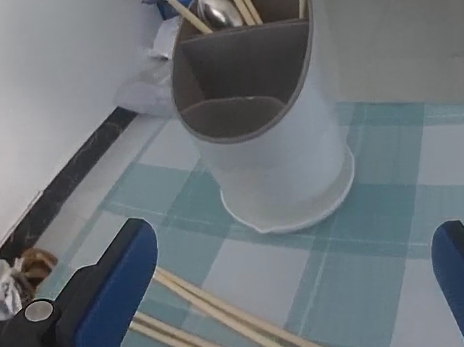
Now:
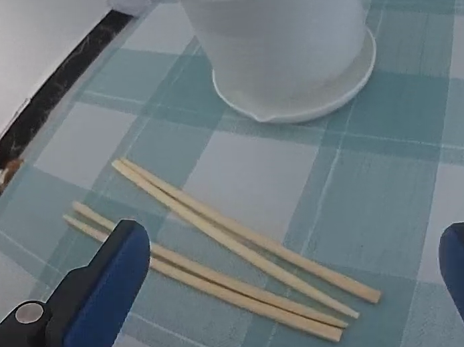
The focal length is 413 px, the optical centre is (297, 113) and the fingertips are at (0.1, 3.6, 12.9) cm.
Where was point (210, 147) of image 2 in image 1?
[222, 252]
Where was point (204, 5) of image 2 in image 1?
[213, 149]
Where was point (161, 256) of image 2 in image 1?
[186, 340]
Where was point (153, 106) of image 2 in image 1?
[171, 217]
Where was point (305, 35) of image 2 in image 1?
[293, 167]
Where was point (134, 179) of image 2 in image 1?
[161, 281]
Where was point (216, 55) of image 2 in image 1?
[223, 181]
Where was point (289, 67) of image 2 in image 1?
[283, 190]
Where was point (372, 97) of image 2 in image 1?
[353, 206]
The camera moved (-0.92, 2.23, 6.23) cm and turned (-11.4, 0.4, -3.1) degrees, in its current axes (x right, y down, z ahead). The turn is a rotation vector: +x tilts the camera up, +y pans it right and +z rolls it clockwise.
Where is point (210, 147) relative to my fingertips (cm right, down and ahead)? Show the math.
Match in image 1: (222, 252)
Lens distortion: too large to triangulate
Depth ≈ 26.5 cm
Right of the camera = (x − centre x) × depth ÷ focal length = (210 − 297) × 26.5 ÷ 413 = -5.6 cm
Down from the camera = (y − centre y) × depth ÷ focal length = (147 − 113) × 26.5 ÷ 413 = 2.2 cm
From the fingertips = (right, down, depth) − fingertips = (-5.6, 2.2, 26.5) − (0.1, 3.6, 12.9) = (-5.7, -1.4, 13.6) cm
Would the fingertips close on that exact spot? no
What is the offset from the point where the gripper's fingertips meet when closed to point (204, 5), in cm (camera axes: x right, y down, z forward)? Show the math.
Match in image 1: (213, 149)
Lens distortion: too large to triangulate
Depth ≈ 20.1 cm
Right of the camera ≈ -4.7 cm
Down from the camera ≈ -5.5 cm
From the fingertips = (right, down, depth) − fingertips = (-4.7, -5.5, 20.1) − (0.1, 3.6, 12.9) = (-4.8, -9.1, 7.2) cm
Would the fingertips close on that exact spot? no
